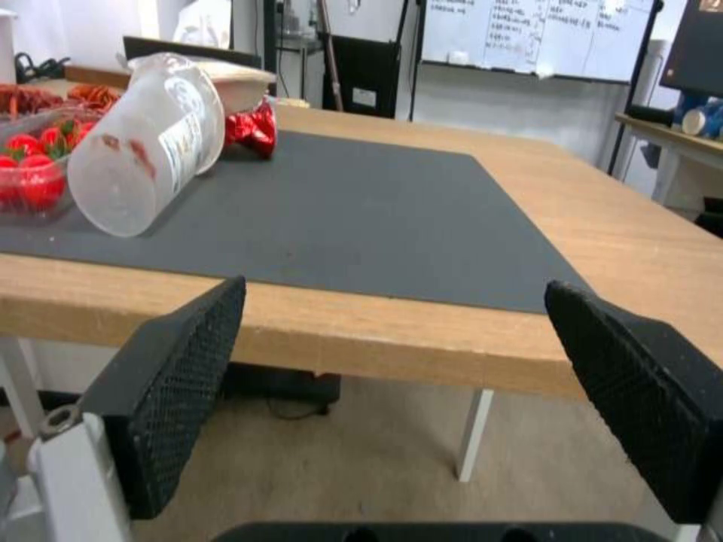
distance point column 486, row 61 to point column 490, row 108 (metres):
0.44
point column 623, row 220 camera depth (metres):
0.44
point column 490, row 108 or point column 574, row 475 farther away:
point column 490, row 108
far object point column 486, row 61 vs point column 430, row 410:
point column 486, row 61
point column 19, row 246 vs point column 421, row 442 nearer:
point column 19, row 246
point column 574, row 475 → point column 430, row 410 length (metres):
0.45
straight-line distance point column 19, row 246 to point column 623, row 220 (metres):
0.58
